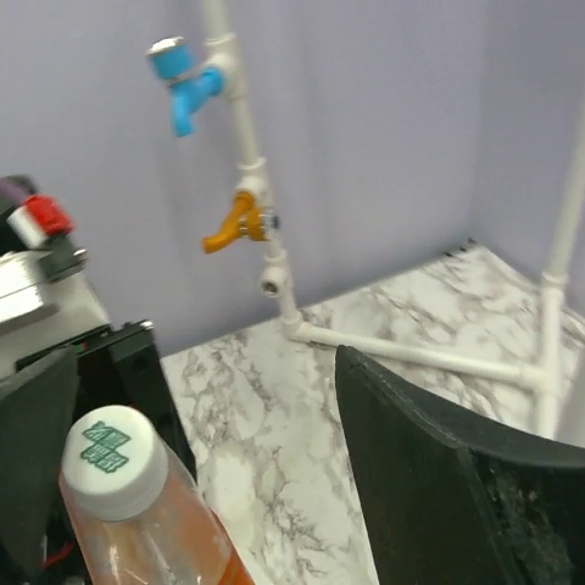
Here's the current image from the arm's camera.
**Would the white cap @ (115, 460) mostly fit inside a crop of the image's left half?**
yes

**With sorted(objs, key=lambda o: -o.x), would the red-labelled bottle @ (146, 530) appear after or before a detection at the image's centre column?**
after

